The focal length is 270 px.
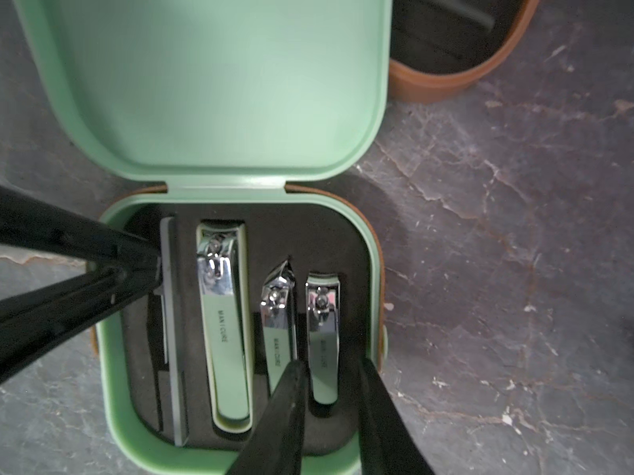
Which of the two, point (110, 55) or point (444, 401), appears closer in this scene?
point (110, 55)

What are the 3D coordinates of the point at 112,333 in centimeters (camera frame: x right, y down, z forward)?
(-8.3, 3.7, 11.5)

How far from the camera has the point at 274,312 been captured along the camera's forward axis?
0.353 ft

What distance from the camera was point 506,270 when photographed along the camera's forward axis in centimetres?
10.7

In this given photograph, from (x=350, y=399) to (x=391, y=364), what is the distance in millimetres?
23

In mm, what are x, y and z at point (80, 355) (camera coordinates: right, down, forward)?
(-111, 52, 134)

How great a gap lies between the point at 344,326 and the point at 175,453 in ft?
0.30

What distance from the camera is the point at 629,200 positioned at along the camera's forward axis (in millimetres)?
99

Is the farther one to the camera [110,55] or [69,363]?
[69,363]

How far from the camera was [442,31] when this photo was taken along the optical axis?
0.09 metres

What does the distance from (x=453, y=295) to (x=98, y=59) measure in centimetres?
15.1

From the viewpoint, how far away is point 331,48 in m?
0.08

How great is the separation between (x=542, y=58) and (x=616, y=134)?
0.04 m

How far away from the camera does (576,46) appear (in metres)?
0.09

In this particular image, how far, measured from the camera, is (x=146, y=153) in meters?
0.10

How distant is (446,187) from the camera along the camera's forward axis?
10.5 centimetres

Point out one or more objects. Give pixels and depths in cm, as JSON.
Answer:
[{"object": "mint case", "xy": [109, 370], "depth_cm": 11.7}, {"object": "smallest clipper", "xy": [321, 313], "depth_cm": 10.3}]
